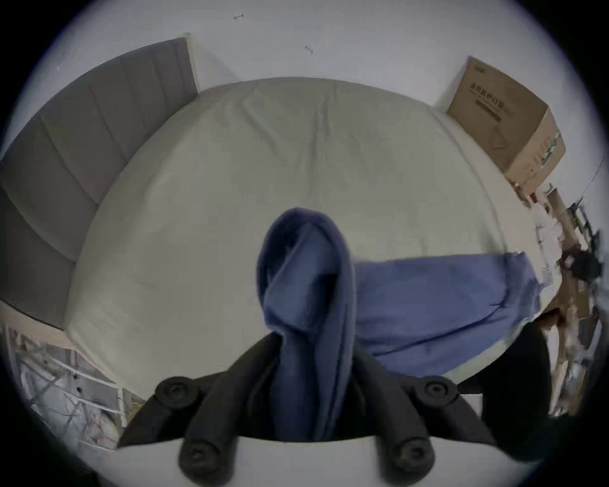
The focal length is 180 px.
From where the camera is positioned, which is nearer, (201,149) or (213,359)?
(213,359)

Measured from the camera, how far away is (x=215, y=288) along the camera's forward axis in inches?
7.44

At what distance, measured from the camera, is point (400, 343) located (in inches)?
5.76

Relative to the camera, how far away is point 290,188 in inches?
10.35

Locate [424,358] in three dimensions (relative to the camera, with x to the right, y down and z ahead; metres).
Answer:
(0.128, 0.122, 0.139)

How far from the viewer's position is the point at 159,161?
30.3 centimetres

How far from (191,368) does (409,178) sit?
0.454 metres

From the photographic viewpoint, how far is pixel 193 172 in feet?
0.912

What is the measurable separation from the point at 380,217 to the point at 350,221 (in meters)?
0.049

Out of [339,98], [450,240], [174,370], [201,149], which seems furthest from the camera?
[339,98]

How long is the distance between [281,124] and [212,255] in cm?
34.1

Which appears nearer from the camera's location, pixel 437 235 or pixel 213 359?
pixel 213 359

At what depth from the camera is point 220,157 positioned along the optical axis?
0.976ft

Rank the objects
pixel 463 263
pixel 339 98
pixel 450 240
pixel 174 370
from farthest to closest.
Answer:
pixel 339 98 > pixel 450 240 > pixel 463 263 > pixel 174 370

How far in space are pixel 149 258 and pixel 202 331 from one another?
139 mm

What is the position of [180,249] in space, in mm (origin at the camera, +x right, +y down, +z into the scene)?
(-169, 7, 208)

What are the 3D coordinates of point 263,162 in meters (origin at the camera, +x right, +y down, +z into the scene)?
(-0.072, -0.144, 0.291)

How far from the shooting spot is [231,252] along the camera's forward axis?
21.1 centimetres

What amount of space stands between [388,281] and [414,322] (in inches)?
2.18

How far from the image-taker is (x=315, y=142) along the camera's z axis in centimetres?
32.8

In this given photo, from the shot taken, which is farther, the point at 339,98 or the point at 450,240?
the point at 339,98

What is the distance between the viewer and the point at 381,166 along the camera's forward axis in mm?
307

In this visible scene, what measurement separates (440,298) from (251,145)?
0.403 meters
